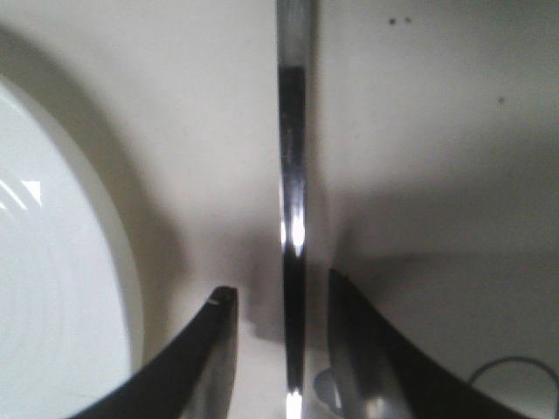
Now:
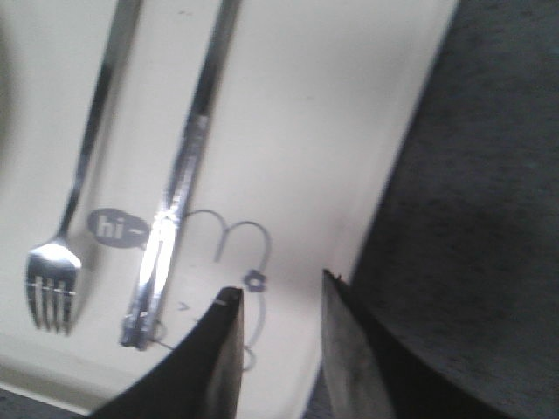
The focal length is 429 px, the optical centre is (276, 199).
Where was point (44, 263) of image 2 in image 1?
out of view
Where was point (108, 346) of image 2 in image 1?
out of view
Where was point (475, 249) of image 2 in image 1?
out of view
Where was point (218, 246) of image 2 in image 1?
out of view
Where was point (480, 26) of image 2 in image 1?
out of view
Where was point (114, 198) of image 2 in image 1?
hidden
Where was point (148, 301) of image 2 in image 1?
out of view
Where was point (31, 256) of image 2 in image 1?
out of view
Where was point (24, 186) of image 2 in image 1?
hidden
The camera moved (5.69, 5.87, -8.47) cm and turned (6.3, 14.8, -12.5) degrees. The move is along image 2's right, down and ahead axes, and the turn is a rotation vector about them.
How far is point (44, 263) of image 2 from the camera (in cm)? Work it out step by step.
Same point in image 1: out of view, so can't triangulate
Estimated depth: about 19.5 cm
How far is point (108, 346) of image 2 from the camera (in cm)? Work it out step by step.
Same point in image 1: out of view, so can't triangulate
Estimated depth: about 21.1 cm
